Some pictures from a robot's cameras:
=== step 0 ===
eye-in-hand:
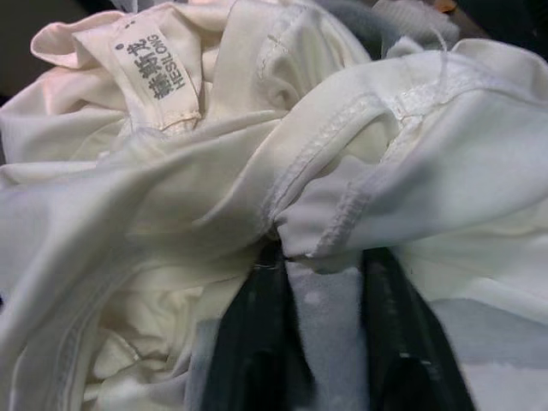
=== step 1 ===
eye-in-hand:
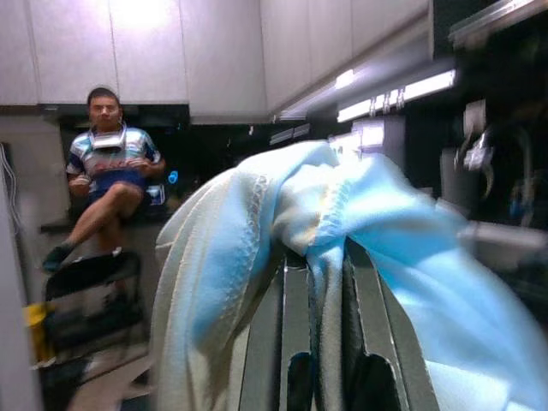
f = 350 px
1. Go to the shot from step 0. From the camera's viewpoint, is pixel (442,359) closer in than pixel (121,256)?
Yes
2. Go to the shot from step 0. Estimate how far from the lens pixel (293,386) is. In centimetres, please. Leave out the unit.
7.1
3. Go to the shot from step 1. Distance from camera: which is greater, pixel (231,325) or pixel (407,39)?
pixel (407,39)
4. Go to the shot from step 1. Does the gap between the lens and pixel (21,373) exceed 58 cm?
Yes
